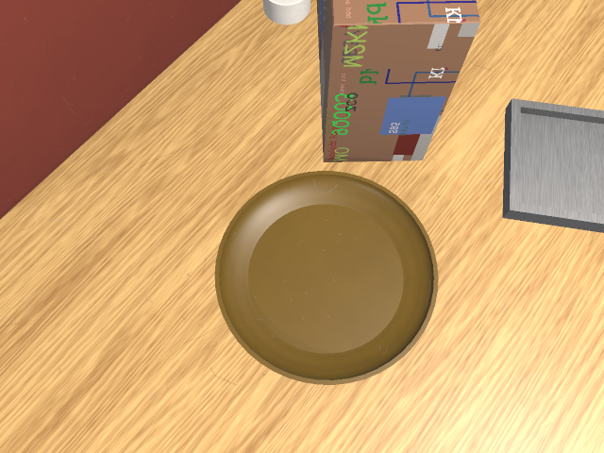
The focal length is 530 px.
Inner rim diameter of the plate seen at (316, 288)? Approx. 0.169 m.
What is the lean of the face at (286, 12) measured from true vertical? Approx. 0°.
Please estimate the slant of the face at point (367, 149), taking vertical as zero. Approx. 0°.
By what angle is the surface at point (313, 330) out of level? Approx. 0°.
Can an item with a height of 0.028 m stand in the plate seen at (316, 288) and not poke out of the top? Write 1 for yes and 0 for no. 0
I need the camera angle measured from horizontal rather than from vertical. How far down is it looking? Approx. 68°.
